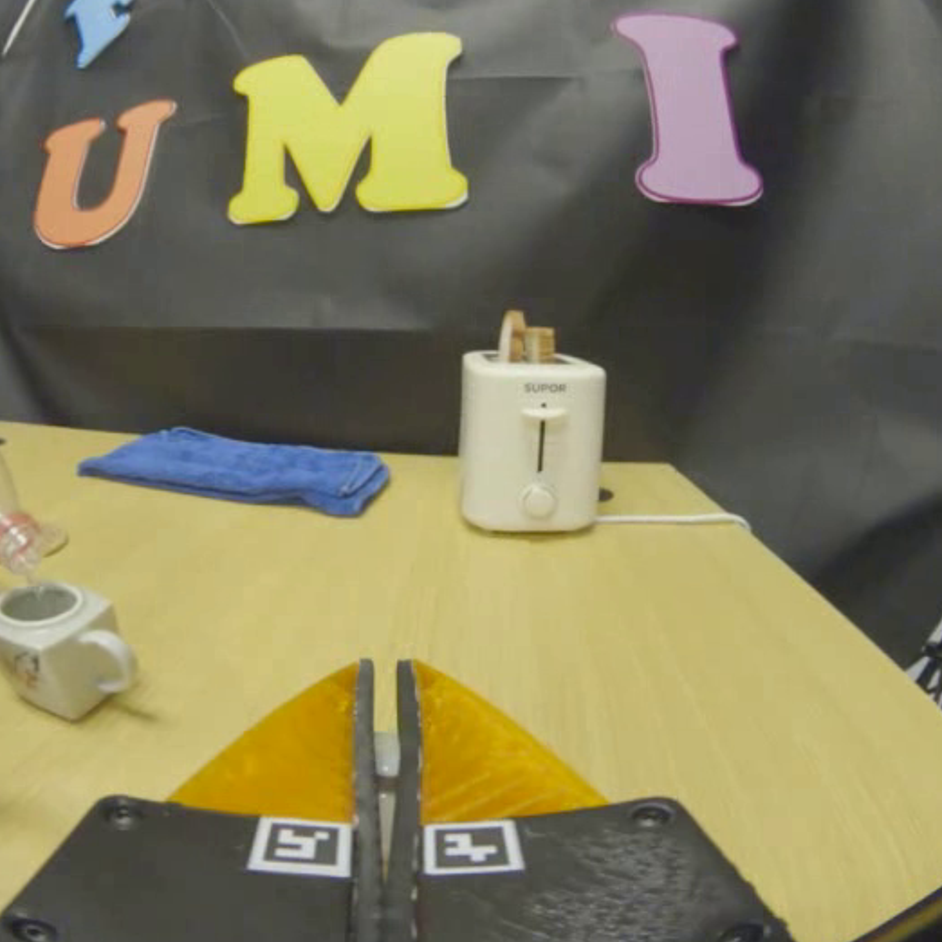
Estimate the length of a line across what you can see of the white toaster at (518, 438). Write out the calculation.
Real size: about 12.2 cm
Endpoints: (461, 436), (601, 442)
Size in pixels = sqrt((601 - 461)^2 + (442 - 436)^2) = 140 px
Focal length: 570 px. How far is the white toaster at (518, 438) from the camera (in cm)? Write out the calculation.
Depth = focal length * real size / size in pixels = 570 * 12.2 / 140 = 49.7 cm
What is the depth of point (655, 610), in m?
0.335
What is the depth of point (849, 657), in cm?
23.2
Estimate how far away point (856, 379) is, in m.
0.510
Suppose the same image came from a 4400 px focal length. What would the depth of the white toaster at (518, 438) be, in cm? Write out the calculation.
Depth = focal length * real size / size in pixels = 4400 * 12.2 / 140 = 383.4 cm
